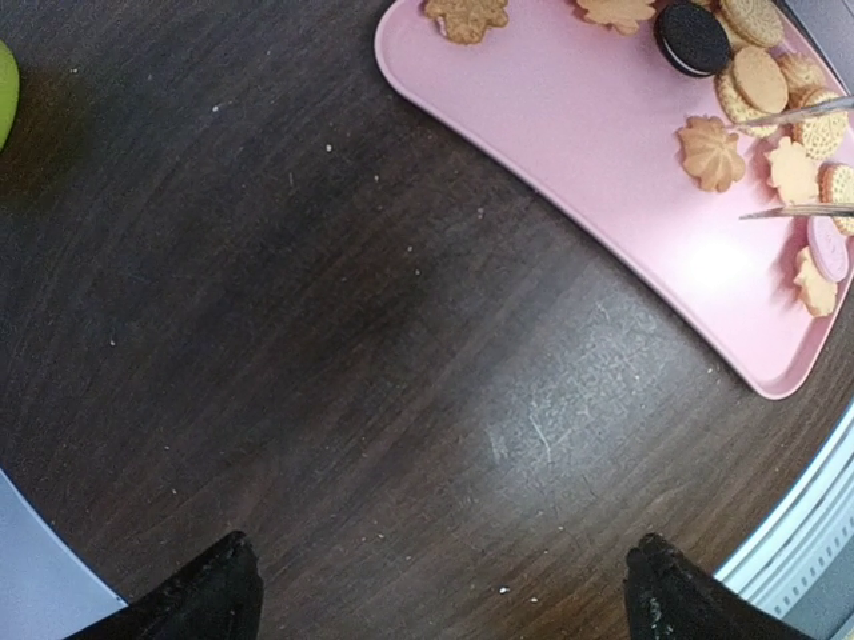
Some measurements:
Q1. If you want to line up with the pink round @ x=825, y=250, is it a left or a right move?
A1. Going by the photo, right.

Q2. The pink tray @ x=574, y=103: how far in front of the fingers, along the direction the hand points?
A2. Estimated 0.158 m.

Q3. Which direction, left or right, aligns the end effector with the pink tray?
A3. Looks like right.

Q4. I'd like the distance from the camera to the pink round @ x=825, y=250.
A4. 0.196 m, roughly.

